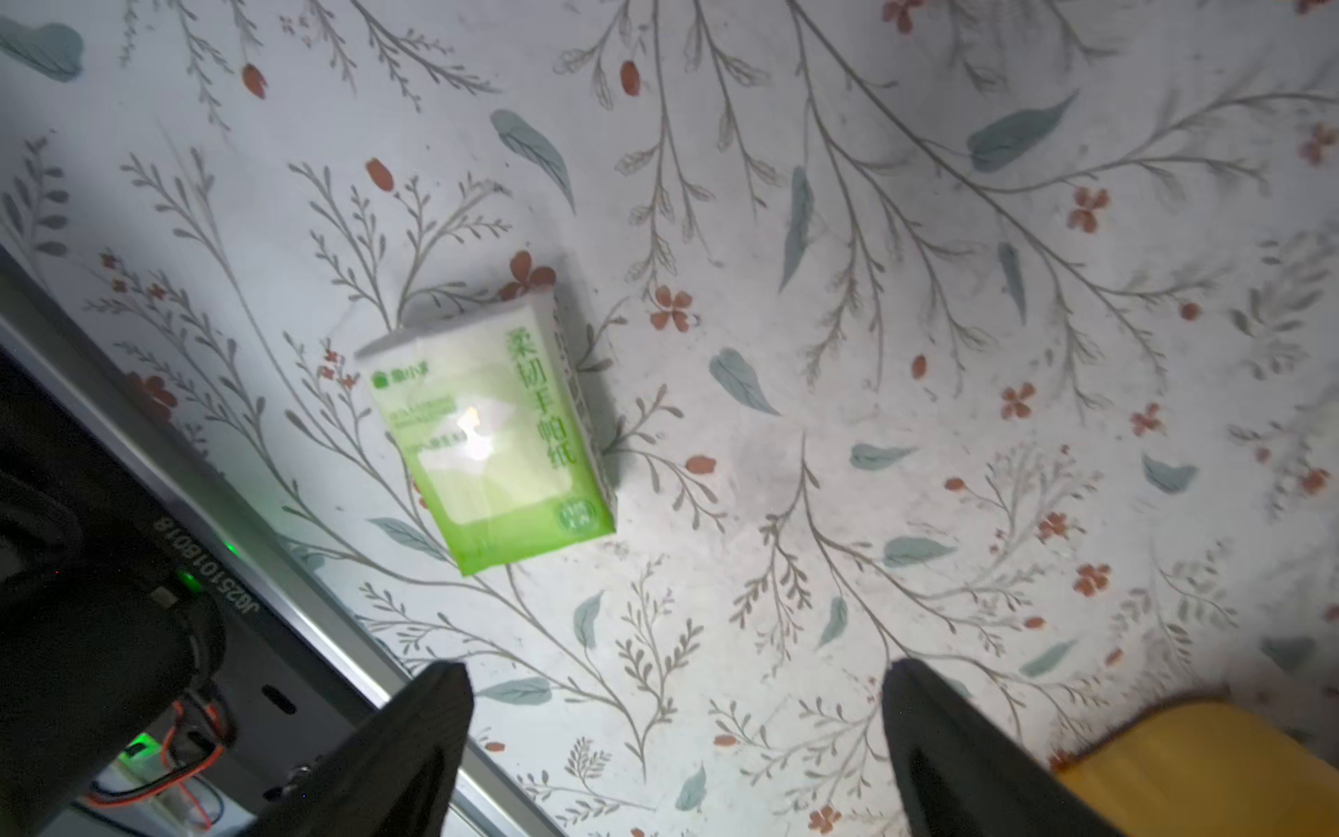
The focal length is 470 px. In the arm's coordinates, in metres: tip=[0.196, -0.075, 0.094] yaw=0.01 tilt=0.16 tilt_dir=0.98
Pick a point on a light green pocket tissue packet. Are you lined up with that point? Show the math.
Light green pocket tissue packet: pixel (476, 396)
Spot straight below the gripper: (647, 482)
Error right in the image ≈ -0.049 m
Error up in the image ≈ 0.041 m
Image right, in the arm's axes = (cos(yaw), sin(yaw)) = (cos(0.01), sin(0.01)) = (1.000, 0.010)
Image up, in the arm's axes = (-sin(yaw), cos(yaw)) = (-0.010, 1.000)
Move = error right * image right + error up * image up = -0.049 * (1.000, 0.010) + 0.041 * (-0.010, 1.000) = (-0.049, 0.041) m
Target = tip + move = (0.196, -0.075) + (-0.049, 0.041) = (0.147, -0.034) m
Length of the move = sqrt((-0.049)^2 + 0.041^2) = 0.064 m
Lined up (within 0.02 m)? 0.064 >= 0.02, so no
